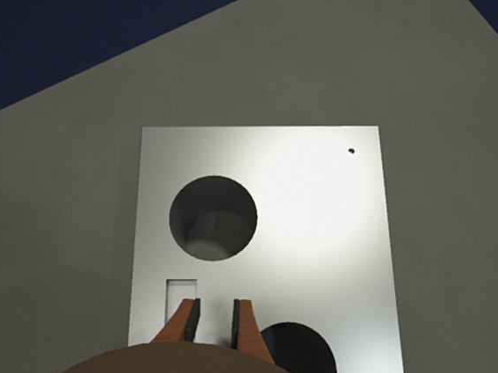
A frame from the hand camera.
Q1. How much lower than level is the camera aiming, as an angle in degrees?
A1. 71 deg.

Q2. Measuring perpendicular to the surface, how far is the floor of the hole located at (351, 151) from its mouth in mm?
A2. 4 millimeters.

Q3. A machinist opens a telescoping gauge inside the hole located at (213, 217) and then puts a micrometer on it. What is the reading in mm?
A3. 46 millimeters.

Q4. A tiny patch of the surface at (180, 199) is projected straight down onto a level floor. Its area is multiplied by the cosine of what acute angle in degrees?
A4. 90 deg.

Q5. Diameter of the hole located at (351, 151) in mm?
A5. 4 millimeters.

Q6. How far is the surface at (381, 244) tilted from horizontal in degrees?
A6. 0 deg.

